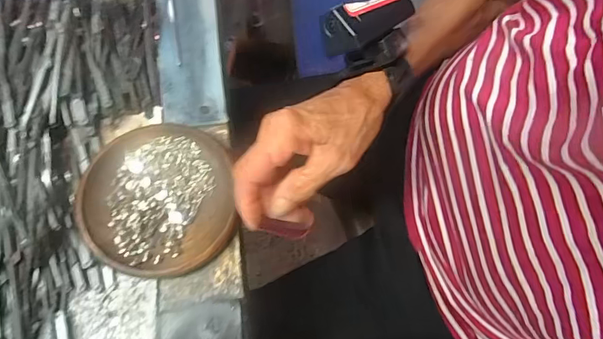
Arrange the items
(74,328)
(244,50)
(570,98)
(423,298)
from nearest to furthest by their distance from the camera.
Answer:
(570,98) → (74,328) → (423,298) → (244,50)

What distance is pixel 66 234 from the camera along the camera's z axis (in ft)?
0.991

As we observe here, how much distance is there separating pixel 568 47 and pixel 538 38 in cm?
2.6

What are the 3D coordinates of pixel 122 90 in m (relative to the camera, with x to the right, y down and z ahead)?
(-0.144, -0.064, 0.338)

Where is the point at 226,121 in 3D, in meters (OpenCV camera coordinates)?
(-0.062, -0.039, 0.347)

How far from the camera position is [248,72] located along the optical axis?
1.122 meters

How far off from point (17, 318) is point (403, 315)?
1.131 feet

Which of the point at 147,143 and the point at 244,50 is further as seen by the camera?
the point at 244,50

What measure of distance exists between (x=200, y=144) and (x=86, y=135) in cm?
9.0

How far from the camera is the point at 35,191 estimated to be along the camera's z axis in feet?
0.927

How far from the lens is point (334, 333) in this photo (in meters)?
0.436

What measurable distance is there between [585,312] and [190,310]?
9.51 inches

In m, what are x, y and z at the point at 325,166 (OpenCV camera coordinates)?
(0.015, -0.002, 0.267)

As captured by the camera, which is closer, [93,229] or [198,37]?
[93,229]

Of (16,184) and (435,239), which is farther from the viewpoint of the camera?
(435,239)

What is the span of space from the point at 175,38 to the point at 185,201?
148 mm

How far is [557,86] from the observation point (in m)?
0.244

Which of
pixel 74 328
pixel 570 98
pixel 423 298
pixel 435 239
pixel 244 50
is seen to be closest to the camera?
pixel 570 98

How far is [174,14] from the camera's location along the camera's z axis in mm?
376

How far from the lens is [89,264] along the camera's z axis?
0.297m

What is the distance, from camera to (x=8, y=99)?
304 millimetres

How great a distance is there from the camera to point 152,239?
305mm

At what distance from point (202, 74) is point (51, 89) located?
0.374 ft
